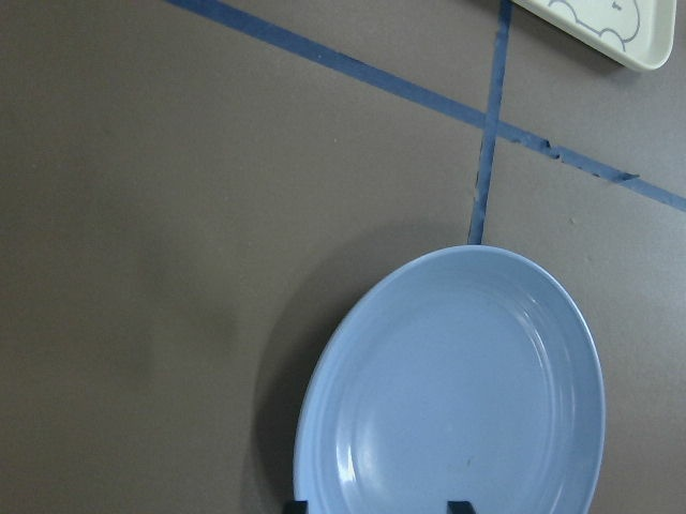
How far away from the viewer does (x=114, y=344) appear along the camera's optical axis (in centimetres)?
20.4

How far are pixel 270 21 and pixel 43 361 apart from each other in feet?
0.58

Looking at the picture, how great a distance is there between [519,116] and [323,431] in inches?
8.59

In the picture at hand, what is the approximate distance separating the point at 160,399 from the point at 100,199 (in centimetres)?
8.7

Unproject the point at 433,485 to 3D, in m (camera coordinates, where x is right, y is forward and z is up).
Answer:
(0.049, 0.269, -0.122)

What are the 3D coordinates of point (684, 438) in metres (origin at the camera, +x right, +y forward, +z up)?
(0.261, 0.379, -0.137)

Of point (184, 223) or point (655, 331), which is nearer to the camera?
point (184, 223)

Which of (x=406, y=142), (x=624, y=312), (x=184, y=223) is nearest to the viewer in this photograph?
(x=184, y=223)

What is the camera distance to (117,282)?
0.672 ft

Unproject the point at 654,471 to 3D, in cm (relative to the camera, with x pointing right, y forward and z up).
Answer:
(22.7, 36.2, -15.5)

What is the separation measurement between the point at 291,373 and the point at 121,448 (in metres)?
0.08

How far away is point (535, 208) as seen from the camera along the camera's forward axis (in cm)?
31.2

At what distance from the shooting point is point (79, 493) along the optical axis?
19.7 centimetres

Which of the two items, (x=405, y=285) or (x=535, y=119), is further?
(x=535, y=119)

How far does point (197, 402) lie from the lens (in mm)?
218

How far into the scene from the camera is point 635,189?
356mm

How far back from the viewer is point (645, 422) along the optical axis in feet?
1.18

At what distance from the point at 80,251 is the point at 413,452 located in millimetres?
188

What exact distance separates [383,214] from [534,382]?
0.14 m

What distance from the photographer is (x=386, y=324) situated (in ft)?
0.84

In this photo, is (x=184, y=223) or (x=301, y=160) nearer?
(x=184, y=223)

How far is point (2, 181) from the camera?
0.19 m

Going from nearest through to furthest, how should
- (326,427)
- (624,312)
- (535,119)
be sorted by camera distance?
(326,427) < (535,119) < (624,312)
